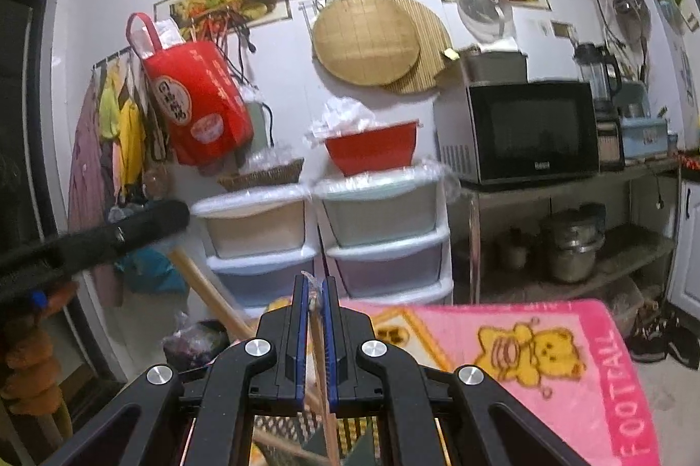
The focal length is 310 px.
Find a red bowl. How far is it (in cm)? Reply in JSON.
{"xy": [381, 148], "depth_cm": 78.8}
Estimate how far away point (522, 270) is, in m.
0.939
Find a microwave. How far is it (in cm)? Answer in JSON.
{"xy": [502, 135], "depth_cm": 68.3}
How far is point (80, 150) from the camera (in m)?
1.081
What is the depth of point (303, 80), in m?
1.067
